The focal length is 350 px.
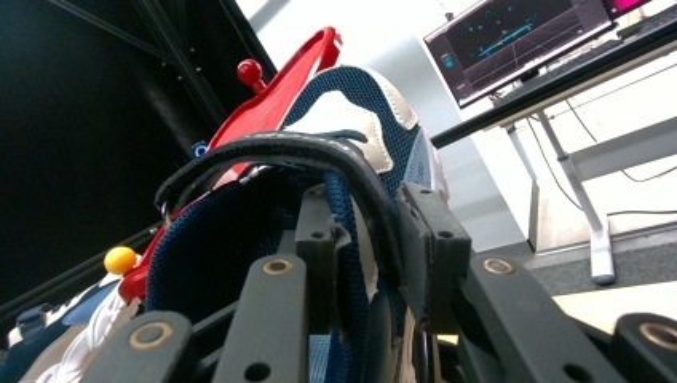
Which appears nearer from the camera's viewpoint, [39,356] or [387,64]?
[39,356]

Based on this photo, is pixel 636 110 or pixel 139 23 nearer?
pixel 139 23

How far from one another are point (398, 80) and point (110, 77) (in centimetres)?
121.8

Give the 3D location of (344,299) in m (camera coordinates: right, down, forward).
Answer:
(0.002, 0.027, 0.086)

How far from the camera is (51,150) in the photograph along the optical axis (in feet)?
3.669

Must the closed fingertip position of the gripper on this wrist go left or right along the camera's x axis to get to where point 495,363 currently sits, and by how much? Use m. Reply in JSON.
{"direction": "right", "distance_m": 0.020}

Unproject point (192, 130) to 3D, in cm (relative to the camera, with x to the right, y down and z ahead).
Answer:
(-63.9, -26.8, 152.6)

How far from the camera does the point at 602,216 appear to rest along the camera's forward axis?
5.218ft

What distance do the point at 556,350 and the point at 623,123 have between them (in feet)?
6.143

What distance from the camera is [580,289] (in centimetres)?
132.3

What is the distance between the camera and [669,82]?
65.68 inches

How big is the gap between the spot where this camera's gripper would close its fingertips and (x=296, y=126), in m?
0.069

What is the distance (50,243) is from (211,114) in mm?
785

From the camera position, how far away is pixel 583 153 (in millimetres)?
1464

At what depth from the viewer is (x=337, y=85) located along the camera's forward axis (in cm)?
16.7

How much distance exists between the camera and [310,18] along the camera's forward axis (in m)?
1.731

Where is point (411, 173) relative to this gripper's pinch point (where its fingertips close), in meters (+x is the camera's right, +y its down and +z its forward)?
(0.020, -0.013, 0.025)

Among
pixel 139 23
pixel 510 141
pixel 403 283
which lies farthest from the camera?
pixel 510 141

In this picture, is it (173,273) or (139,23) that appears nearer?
(173,273)

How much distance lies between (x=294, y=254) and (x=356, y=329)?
0.025 m

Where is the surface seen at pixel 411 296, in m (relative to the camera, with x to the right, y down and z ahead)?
(0.019, 0.027, 0.088)

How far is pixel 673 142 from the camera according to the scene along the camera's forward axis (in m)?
1.339

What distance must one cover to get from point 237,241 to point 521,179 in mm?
2212

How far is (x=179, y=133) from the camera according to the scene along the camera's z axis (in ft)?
4.835

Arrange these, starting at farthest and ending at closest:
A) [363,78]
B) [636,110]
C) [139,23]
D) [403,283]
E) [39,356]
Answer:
[636,110] → [139,23] → [39,356] → [363,78] → [403,283]

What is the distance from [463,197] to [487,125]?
78.5 cm

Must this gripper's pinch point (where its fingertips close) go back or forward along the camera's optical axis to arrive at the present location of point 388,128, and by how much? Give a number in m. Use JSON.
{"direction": "forward", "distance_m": 0.034}
